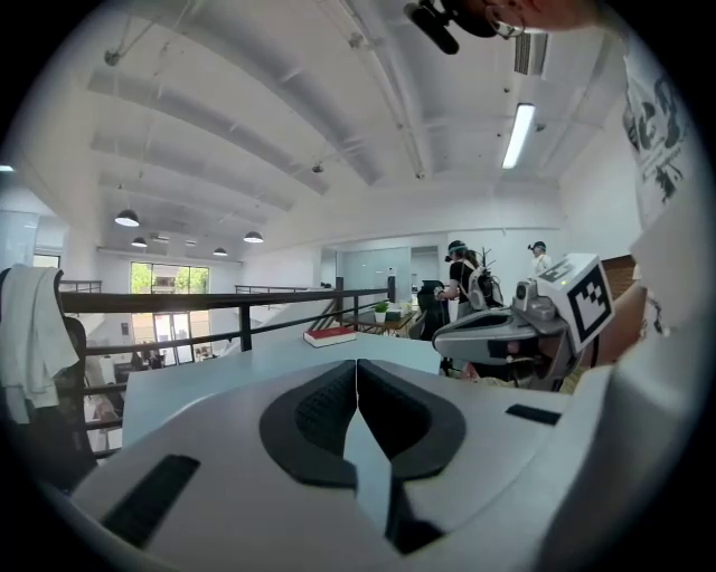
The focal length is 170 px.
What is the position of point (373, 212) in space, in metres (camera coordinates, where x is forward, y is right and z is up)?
(4.205, 0.423, 1.756)

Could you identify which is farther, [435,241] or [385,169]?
[435,241]

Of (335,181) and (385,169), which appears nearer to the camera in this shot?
(385,169)

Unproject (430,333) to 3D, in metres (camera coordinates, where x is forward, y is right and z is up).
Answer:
(1.818, 0.849, -0.620)

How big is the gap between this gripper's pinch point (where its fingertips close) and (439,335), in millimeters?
101

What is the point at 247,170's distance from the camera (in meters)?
3.483

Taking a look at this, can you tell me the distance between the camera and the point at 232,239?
19.714 feet

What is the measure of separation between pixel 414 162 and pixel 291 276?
16.052 feet

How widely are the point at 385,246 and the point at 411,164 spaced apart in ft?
8.803

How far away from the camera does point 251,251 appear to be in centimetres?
656.9

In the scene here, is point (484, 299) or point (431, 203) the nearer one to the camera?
point (484, 299)

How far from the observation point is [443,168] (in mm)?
3156

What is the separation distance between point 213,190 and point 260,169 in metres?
1.694

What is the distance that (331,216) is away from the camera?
4.865 meters

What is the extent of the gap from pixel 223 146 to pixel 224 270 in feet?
15.058

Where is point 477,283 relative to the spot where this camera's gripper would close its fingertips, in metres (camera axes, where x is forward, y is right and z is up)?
(1.246, 1.092, 0.025)

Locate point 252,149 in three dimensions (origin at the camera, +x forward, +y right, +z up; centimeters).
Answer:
(271.6, -222.9, 280.6)

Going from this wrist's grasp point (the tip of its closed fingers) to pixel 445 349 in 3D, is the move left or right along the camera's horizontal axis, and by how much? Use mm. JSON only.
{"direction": "right", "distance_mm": 86}

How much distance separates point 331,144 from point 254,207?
3852 millimetres

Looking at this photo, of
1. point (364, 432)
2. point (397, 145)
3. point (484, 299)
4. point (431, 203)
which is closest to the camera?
point (364, 432)

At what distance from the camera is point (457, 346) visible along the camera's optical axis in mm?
152

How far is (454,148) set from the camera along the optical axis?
8.139ft

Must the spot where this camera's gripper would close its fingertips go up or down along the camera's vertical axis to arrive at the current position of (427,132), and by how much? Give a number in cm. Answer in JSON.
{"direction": "up", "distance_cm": 257.6}

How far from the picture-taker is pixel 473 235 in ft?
9.984

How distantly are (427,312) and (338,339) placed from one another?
1.284m

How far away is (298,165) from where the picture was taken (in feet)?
12.128

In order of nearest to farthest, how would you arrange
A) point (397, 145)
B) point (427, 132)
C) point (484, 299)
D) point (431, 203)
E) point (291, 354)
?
point (291, 354) < point (484, 299) < point (427, 132) < point (397, 145) < point (431, 203)
